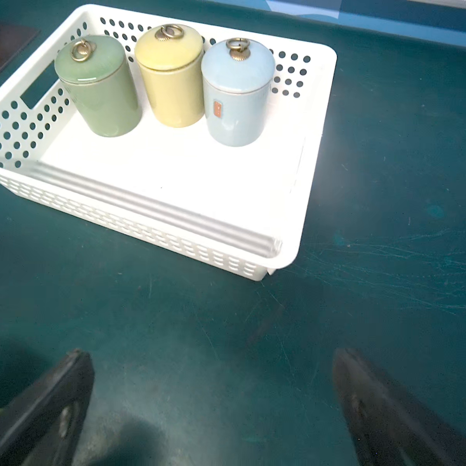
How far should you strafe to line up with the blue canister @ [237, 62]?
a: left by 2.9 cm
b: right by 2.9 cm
b
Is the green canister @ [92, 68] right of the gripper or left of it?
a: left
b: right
a
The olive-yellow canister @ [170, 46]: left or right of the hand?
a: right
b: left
b
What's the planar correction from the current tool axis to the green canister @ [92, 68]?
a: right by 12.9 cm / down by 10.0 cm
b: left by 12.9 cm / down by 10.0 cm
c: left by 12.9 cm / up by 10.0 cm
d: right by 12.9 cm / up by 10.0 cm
c
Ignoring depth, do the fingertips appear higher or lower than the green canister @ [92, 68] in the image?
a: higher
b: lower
b
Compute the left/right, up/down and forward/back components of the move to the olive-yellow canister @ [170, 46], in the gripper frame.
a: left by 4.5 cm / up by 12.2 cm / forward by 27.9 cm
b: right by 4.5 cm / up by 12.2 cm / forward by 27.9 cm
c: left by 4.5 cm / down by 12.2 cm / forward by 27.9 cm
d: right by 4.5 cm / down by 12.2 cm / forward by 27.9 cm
a
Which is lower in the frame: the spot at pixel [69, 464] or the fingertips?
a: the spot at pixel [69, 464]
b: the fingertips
a
